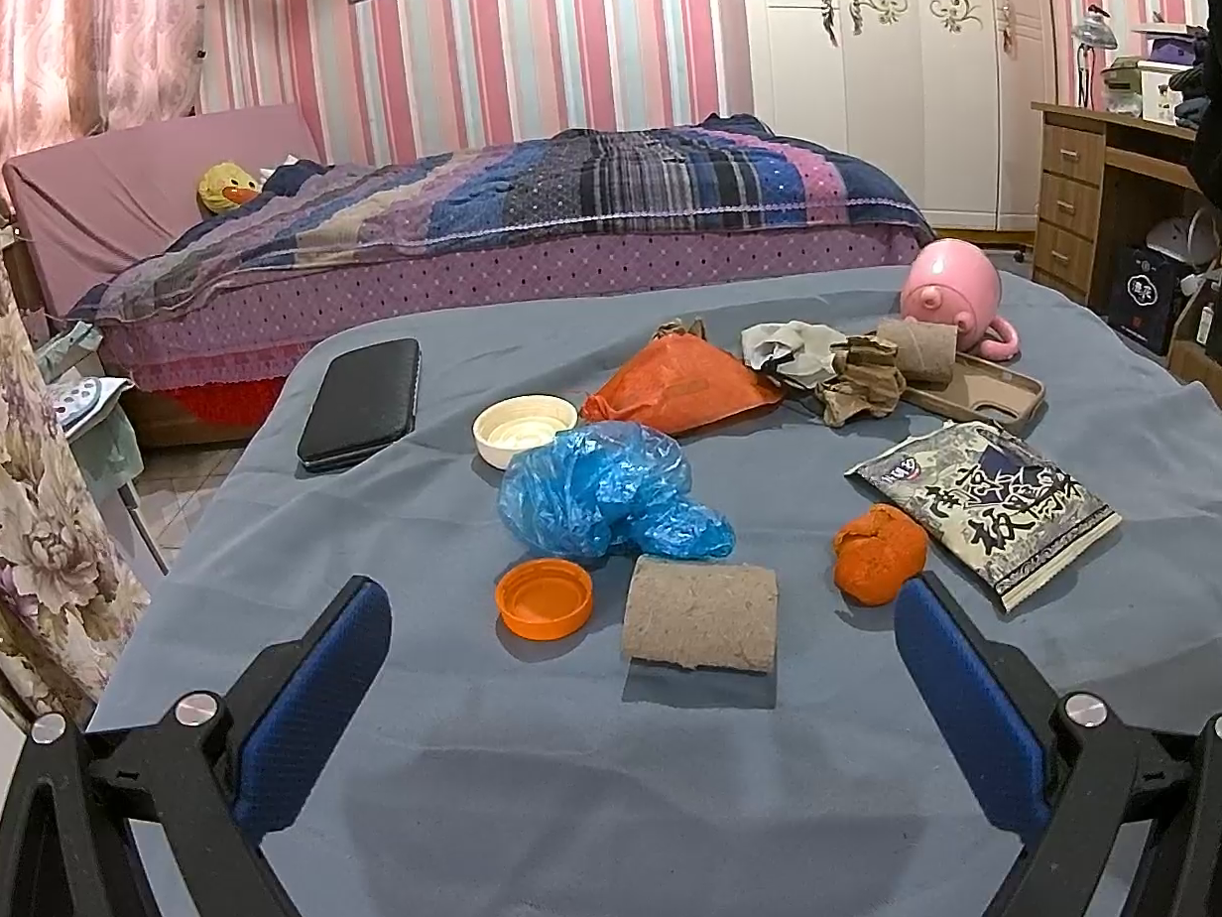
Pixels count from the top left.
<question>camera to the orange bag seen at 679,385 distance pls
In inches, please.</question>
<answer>14</answer>
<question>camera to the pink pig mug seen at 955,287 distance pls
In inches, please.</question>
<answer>15</answer>
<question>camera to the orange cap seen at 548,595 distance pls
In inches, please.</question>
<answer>10</answer>
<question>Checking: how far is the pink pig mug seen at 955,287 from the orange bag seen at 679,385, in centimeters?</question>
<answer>22</answer>
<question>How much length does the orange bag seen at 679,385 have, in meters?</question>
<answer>0.10</answer>
